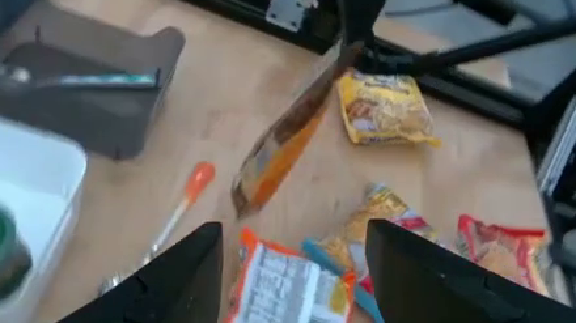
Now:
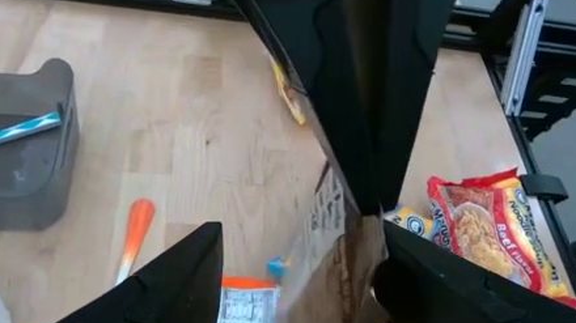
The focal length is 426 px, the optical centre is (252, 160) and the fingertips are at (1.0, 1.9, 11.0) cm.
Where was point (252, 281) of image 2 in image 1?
[288, 249]
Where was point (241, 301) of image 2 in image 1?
[277, 259]
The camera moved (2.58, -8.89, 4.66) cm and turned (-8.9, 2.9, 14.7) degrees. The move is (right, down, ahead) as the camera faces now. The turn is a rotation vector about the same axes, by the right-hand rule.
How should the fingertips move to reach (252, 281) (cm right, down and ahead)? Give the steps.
Match in image 1: (288, 249)
Lens distortion: small
With the camera's turn undone = (288, 249) rotated by (8.9, -2.9, -14.7) degrees = (279, 173)
Shift in y = 173 − 281 = -108 px
Pixels from centre = 173 − 160 = 13 px
Depth = (focal length × move down − pixels from centre × move ahead) ÷ shift = (426 × (-8.89) − 13 × 4.66) ÷ (-108) = (-3787.14 − 60.58) ÷ (-108) = -3847.72 ÷ (-108) = 35.6 cm
Right of the camera = (x − centre x) × depth ÷ focal length = (252 − 252) × 35.6 ÷ 426 = 0.0 cm
Down from the camera = (y − centre y) × depth ÷ focal length = (281 − 160) × 35.6 ÷ 426 = 10.1 cm
From the fingertips = (right, down, depth) − fingertips = (0.0, 10.1, 35.6) − (1.0, 1.9, 11.0) = (-1.0, 8.2, 24.6) cm
If I closed now, would that point be between the fingertips? no
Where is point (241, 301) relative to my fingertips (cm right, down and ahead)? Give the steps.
Match in image 1: (277, 259)
Lens distortion: small
With the camera's turn undone = (277, 259) rotated by (8.9, -2.9, -14.7) degrees = (271, 185)
Shift in y = 185 − 301 = -116 px
Pixels from centre = 185 − 160 = 25 px
Depth = (focal length × move down − pixels from centre × move ahead) ÷ shift = (426 × (-8.89) − 25 × 4.66) ÷ (-116) = (-3787.14 − 116.5) ÷ (-116) = -3903.64 ÷ (-116) = 33.7 cm
Right of the camera = (x − centre x) × depth ÷ focal length = (241 − 252) × 33.7 ÷ 426 = -0.9 cm
Down from the camera = (y − centre y) × depth ÷ focal length = (301 − 160) × 33.7 ÷ 426 = 11.2 cm
From the fingertips = (right, down, depth) − fingertips = (-0.9, 11.2, 33.7) − (1.0, 1.9, 11.0) = (-1.9, 9.3, 22.7) cm
If I closed now, would that point be between the fingertips? no
